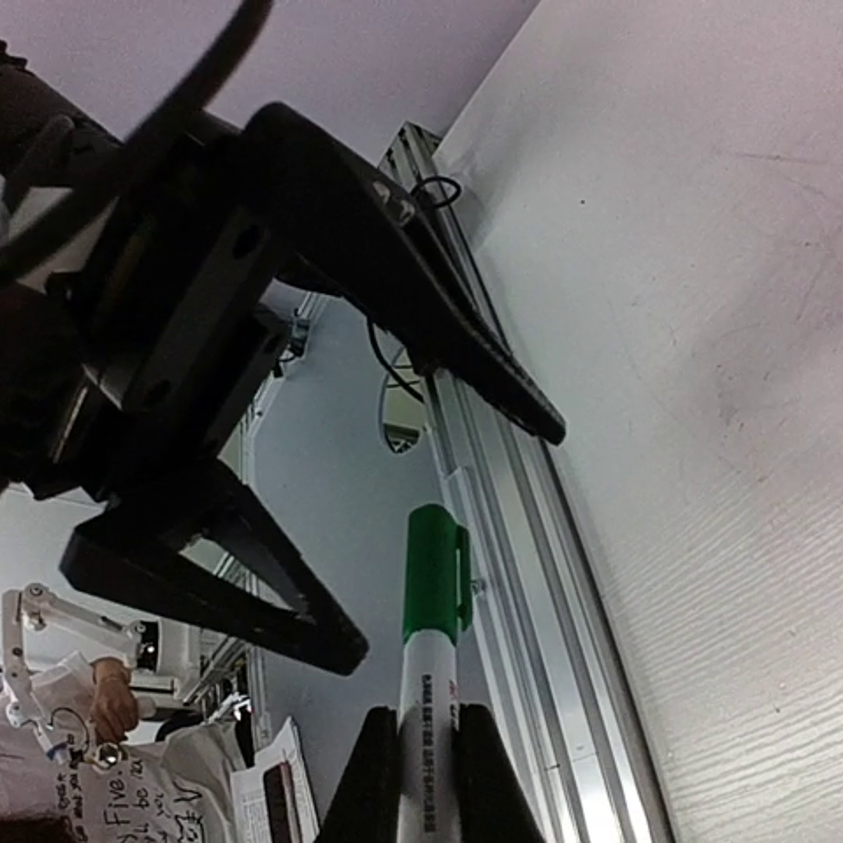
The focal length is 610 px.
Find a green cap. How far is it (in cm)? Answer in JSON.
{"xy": [438, 562], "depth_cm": 12.8}
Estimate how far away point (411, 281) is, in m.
0.108
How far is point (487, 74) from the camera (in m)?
0.543
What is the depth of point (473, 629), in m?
0.367
